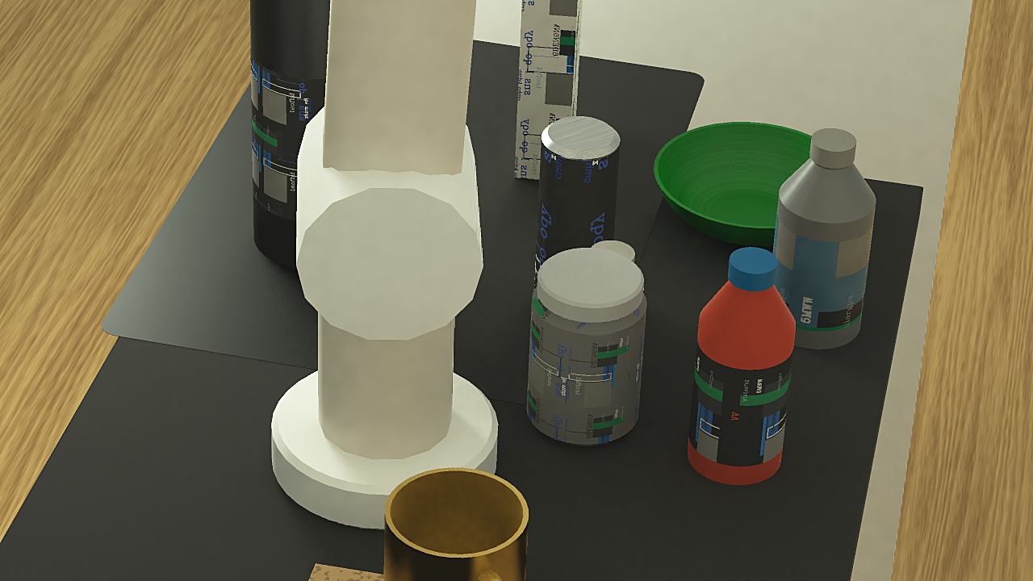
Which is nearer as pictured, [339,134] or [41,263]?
[339,134]

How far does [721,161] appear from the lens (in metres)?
2.180

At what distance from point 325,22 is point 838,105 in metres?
0.720

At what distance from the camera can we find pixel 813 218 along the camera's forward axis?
6.424ft

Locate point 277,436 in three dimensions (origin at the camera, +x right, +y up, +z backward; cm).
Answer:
(-15.1, -9.2, -185.6)

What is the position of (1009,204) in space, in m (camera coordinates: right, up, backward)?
(0.612, 0.107, -3.653)

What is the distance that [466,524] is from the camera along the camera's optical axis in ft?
5.483

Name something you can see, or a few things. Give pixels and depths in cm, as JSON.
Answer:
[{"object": "bottle", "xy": [825, 242], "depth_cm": 196.5}, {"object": "can", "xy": [576, 186], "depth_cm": 197.2}]

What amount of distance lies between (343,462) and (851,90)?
861 mm

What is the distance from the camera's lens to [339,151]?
1.726 m

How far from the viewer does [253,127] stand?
2.042 m

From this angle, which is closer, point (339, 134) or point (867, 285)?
point (339, 134)

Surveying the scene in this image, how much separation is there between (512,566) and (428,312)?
8.10 inches

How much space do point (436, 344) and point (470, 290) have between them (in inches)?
2.76

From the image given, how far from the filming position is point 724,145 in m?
2.181

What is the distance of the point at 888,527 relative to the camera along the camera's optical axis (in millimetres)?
2795

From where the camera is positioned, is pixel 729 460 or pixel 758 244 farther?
pixel 758 244

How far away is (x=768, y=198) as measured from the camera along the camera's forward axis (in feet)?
7.101
